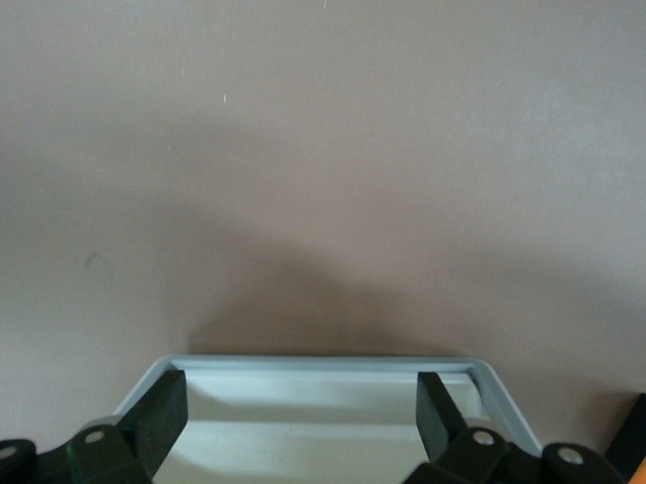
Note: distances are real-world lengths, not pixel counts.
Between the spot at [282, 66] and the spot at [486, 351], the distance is 280 mm.
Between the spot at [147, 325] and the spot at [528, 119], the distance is 351 mm.
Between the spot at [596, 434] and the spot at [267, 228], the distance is 341 mm.
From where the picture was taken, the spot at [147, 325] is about 350 mm away.
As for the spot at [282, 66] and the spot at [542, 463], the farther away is the spot at [282, 66].
